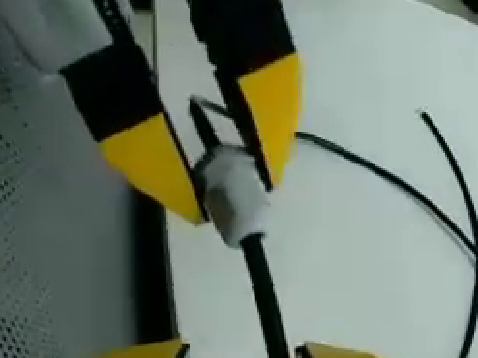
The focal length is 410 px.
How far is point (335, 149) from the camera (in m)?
0.364
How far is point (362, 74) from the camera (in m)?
0.456
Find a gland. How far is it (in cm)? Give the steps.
Position in the image: (229, 194)
Edges: (204, 206), (261, 182)
Apparent size = √((261 - 204)² + (206 - 182)²) = 62 px
Actual size ≈ 1.9 cm
Distance from the camera = focal length · actual size / apparent size = 410 · 1.9 / 62 = 12.6 cm
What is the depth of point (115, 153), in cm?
10.9
